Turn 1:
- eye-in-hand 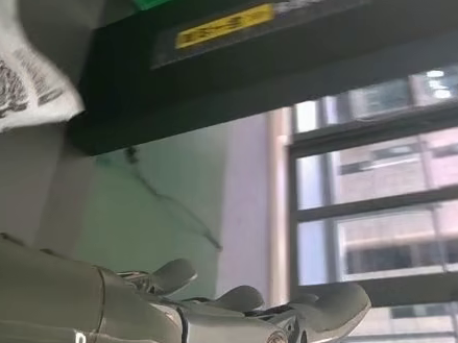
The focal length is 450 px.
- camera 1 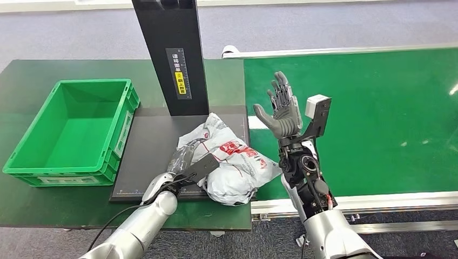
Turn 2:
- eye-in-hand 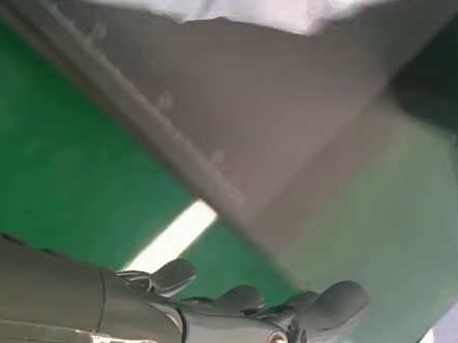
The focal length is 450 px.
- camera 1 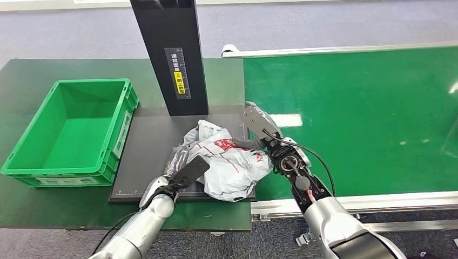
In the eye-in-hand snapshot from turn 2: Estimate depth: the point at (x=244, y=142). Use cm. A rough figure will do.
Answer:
Approx. 23cm.
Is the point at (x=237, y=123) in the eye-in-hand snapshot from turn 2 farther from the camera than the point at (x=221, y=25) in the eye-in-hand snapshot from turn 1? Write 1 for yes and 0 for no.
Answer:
0
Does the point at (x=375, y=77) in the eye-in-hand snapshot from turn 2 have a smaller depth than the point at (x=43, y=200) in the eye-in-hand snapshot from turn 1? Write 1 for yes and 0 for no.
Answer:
1
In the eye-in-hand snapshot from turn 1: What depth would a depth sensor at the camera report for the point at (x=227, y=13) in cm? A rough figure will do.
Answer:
Approx. 33cm.
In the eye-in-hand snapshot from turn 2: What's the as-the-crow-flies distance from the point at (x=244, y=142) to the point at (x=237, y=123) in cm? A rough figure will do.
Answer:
Approx. 1cm.
